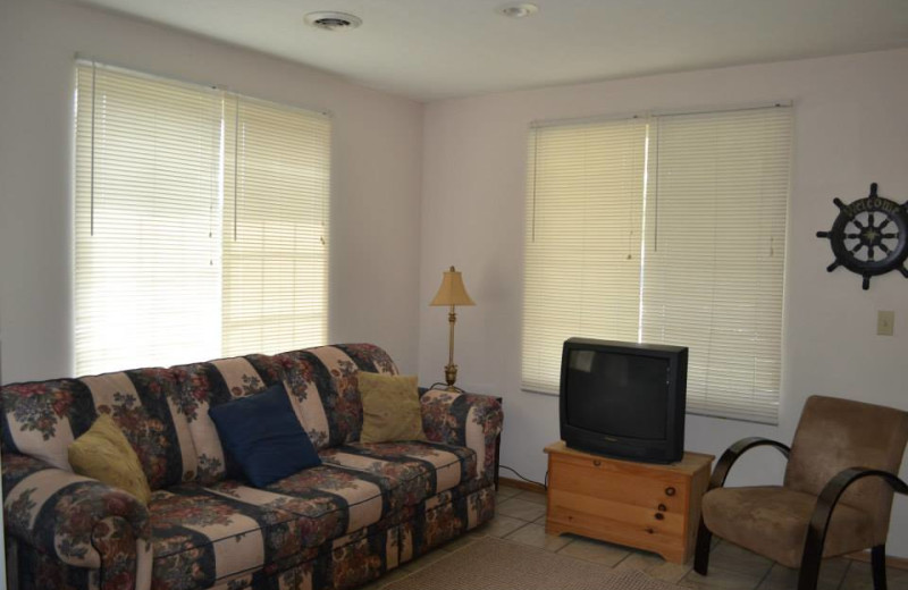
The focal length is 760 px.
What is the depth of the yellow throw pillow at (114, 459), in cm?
266.4
